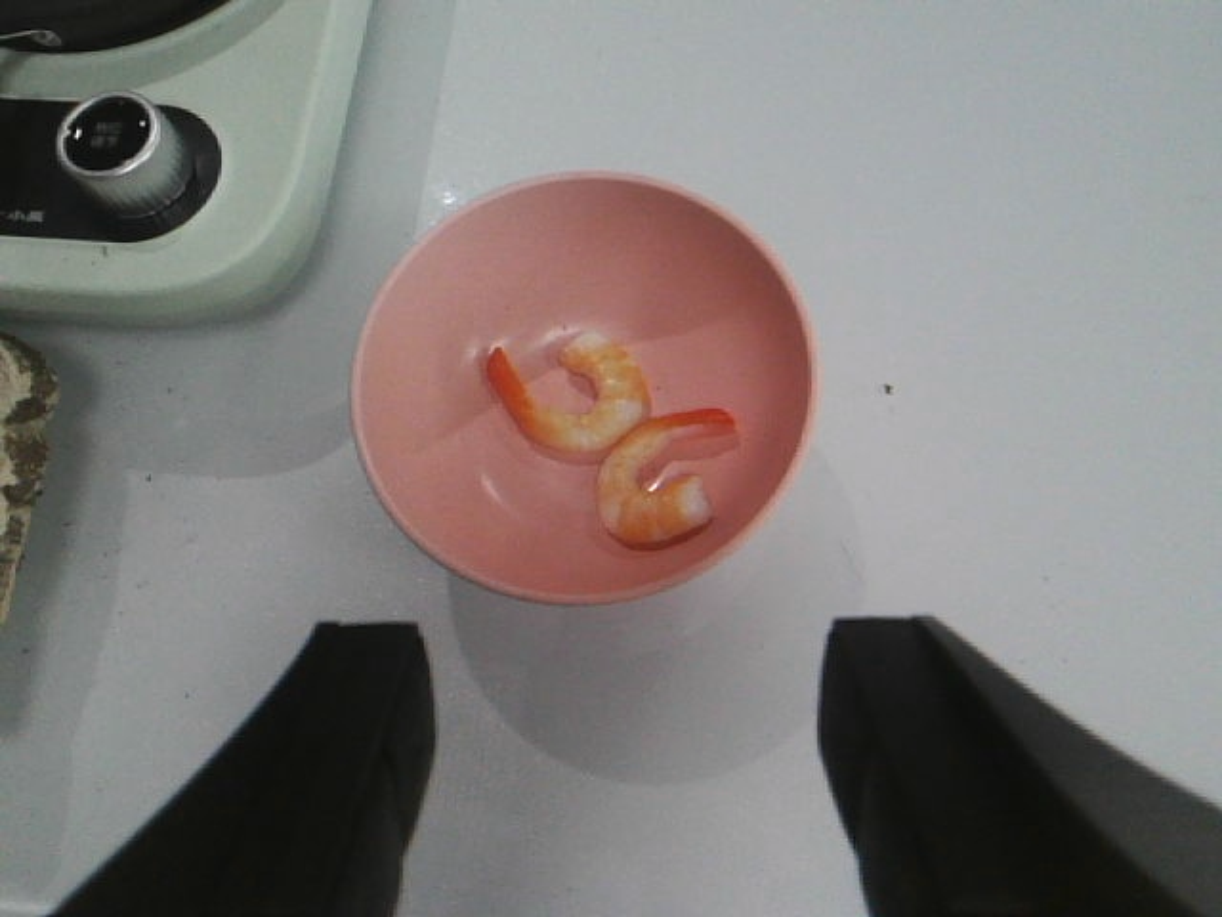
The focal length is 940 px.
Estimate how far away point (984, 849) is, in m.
0.079
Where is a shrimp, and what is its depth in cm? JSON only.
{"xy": [621, 390], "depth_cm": 31.7}
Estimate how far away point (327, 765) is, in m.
0.087
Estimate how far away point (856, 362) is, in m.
0.329
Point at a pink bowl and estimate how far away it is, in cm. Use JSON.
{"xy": [631, 258], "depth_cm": 30.9}
